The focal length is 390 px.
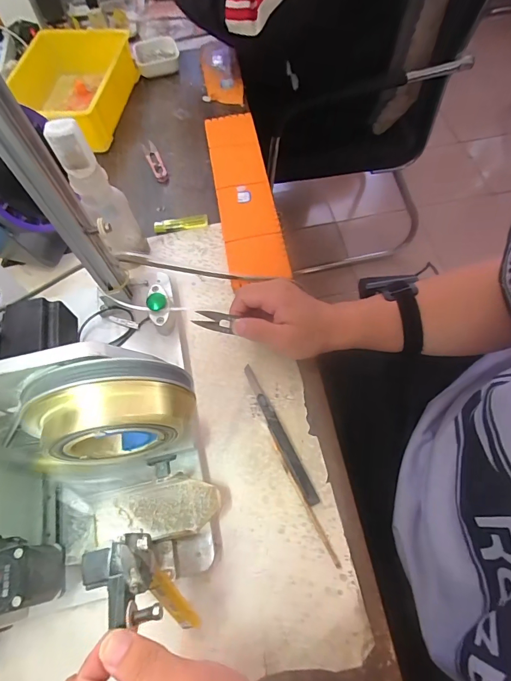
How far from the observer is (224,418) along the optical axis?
435 millimetres

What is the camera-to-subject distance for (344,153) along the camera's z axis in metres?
0.947

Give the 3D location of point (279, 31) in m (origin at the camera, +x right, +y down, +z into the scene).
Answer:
(0.040, -0.515, 0.641)

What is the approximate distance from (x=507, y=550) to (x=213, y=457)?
0.281 metres

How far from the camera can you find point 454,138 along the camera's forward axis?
1.415 meters

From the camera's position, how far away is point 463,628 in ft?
1.137

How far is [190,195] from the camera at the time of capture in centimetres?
59.8

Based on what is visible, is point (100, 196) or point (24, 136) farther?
point (100, 196)

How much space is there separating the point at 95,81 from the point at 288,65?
14.47 inches

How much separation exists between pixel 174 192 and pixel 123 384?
43.9 centimetres

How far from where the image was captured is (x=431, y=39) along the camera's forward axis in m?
0.790

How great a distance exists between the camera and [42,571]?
0.991 ft

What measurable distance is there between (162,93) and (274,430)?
643 mm

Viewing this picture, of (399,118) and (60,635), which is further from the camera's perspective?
(399,118)

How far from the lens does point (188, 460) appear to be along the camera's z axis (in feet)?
1.313

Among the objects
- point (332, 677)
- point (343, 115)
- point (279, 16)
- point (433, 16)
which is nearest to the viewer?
point (332, 677)

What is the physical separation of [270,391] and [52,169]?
0.306m

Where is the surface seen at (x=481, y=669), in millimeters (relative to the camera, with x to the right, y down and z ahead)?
(178, 259, 303)

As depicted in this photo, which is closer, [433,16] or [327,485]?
[327,485]

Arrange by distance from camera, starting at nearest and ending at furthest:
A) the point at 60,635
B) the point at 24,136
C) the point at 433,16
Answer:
the point at 24,136
the point at 60,635
the point at 433,16

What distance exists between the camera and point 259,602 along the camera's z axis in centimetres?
35.8

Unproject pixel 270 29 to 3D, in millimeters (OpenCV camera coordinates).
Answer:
(25, -511, 633)

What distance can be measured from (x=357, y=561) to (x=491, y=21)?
6.257ft
